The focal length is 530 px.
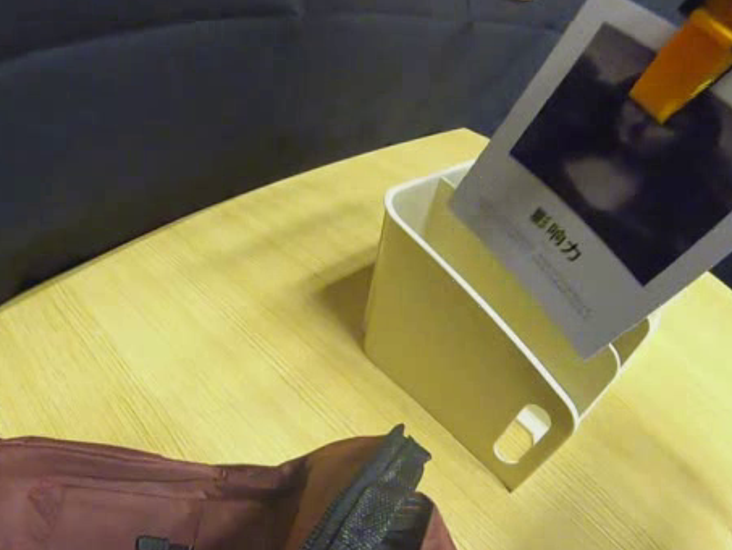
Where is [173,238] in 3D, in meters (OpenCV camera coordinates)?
(-0.214, -0.054, 0.563)

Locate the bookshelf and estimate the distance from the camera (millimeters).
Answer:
[458,348], 359 millimeters

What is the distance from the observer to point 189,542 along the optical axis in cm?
26.2

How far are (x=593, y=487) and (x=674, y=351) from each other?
10.69 inches

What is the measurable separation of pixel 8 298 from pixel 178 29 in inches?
13.65

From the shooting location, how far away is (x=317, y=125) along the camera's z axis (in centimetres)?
64.7

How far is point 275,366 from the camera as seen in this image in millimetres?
441

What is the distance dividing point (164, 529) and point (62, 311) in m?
0.297

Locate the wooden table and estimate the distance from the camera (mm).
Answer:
[183,316], 471 mm

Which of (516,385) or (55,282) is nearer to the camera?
(516,385)

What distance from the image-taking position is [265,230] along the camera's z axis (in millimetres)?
599

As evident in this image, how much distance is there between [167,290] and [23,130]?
0.771 ft

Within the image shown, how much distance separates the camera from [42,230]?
16.68 inches

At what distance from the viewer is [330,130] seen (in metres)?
0.675

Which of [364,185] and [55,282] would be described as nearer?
[55,282]

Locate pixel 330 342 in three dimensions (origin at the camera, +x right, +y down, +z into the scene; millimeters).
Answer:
(-33, 70, 475)

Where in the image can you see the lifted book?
[635,178]

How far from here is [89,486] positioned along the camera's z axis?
0.271 meters

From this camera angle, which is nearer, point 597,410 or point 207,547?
point 207,547

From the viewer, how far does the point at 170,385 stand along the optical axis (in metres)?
0.404
